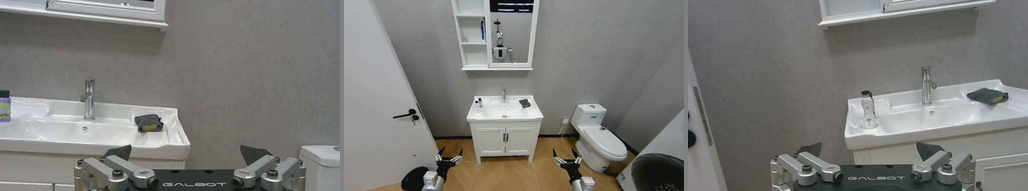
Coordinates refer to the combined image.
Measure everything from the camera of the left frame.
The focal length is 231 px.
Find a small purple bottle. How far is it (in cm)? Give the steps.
Pixel: (4, 107)
Edge pixels: (3, 90), (3, 121)
Size in the image = 121 − 90 = 31 px
True size ≈ 11.9 cm
Depth = focal length × true size ÷ size in the image = 231 × 11.9 ÷ 31 = 88.7 cm
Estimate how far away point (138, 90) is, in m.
1.110
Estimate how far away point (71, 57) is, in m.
1.060
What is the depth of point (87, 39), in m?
1.057
